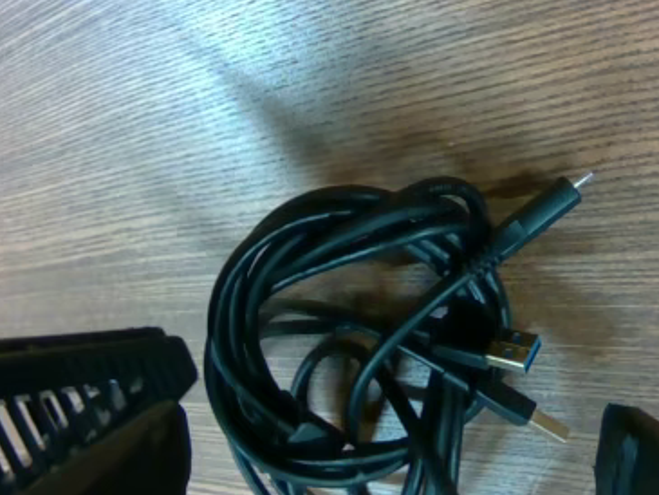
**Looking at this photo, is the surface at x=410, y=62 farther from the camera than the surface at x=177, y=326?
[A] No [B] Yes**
[A] No

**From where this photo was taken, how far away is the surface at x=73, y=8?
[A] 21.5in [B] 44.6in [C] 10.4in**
[C] 10.4in

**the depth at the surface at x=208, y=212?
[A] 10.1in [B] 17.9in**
[A] 10.1in

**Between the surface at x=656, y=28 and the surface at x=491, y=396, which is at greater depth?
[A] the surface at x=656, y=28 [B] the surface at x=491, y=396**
[B] the surface at x=491, y=396

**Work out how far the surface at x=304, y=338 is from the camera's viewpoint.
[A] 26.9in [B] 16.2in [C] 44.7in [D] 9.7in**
[D] 9.7in

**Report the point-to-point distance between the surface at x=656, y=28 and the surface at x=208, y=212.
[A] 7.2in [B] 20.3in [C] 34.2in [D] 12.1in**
[A] 7.2in

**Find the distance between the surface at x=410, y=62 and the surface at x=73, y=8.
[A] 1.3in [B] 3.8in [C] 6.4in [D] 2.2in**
[C] 6.4in

